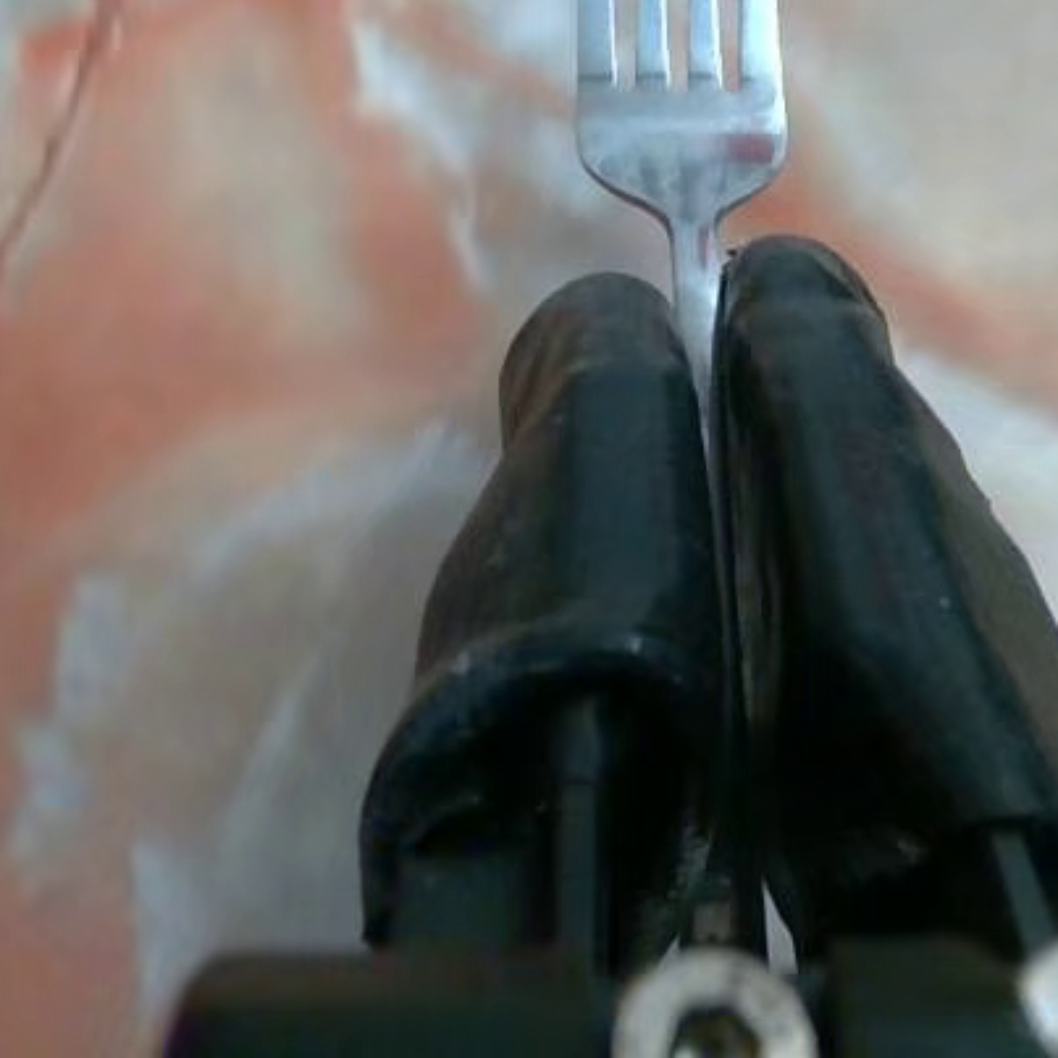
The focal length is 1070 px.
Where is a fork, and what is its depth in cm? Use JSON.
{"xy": [686, 150], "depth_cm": 12.4}
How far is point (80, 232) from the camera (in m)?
0.156
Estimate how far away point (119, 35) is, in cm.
18.5
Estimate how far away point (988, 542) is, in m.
0.070
